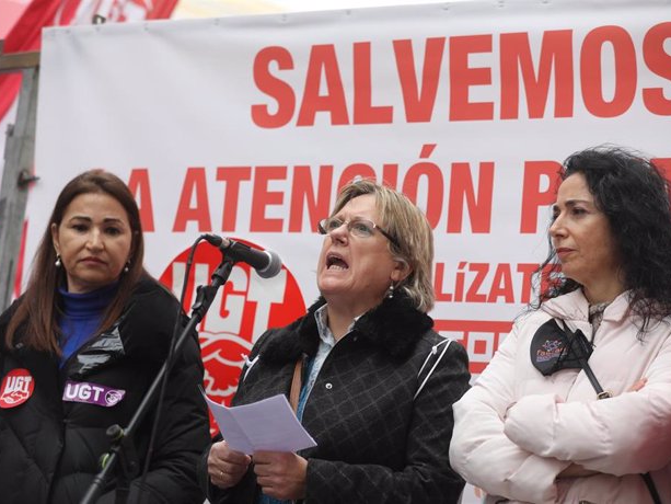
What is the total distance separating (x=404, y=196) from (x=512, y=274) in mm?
646

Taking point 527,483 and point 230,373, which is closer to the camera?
point 527,483

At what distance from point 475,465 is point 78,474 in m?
1.33

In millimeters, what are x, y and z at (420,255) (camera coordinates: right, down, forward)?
(264, 12, 3187)

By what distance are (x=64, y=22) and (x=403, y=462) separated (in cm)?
288

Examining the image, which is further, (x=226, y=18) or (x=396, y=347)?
(x=226, y=18)

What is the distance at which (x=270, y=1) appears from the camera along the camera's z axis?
17.6 feet

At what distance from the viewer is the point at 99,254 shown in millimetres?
3595

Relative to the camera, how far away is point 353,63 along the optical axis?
4046 mm

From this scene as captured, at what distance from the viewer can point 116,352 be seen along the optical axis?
3.37m

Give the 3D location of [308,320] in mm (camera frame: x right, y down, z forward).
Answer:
(-83, 209, 3141)

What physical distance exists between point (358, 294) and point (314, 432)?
476 millimetres

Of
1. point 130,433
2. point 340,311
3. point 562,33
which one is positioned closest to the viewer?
point 130,433

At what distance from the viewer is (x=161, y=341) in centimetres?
343

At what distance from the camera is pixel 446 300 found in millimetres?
3770

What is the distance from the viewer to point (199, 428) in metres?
3.42

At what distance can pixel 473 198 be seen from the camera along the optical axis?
3.78m

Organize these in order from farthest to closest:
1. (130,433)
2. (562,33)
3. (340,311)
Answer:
(562,33)
(340,311)
(130,433)

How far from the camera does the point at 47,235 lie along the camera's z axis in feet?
12.3

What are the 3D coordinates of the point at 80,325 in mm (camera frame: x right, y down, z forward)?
(-872, 253, 3531)

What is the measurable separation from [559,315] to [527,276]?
0.83 meters

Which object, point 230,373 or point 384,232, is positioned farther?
point 230,373

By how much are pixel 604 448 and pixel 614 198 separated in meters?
0.76
